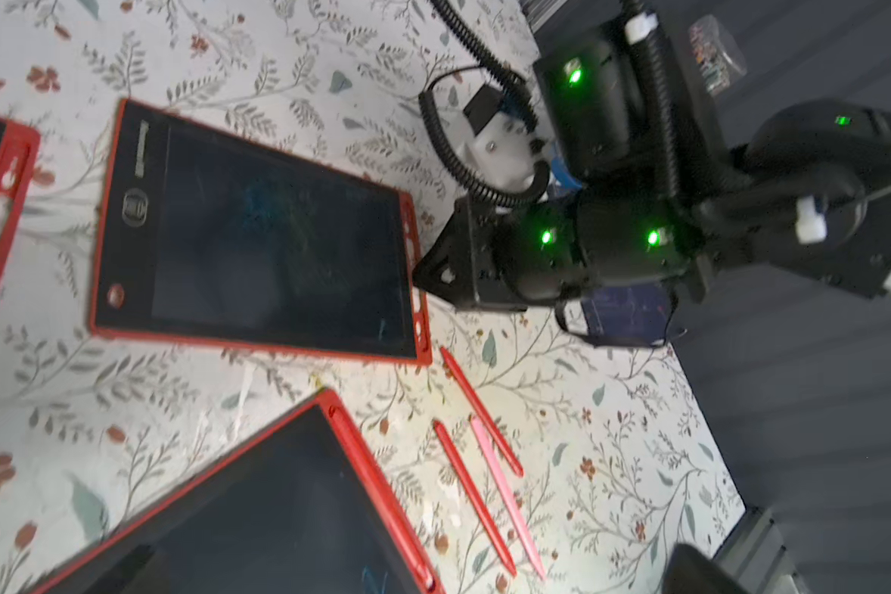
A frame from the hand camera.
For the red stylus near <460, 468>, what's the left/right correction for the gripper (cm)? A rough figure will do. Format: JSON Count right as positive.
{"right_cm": 3}
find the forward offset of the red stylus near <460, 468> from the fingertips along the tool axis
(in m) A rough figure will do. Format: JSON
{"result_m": 0.20}
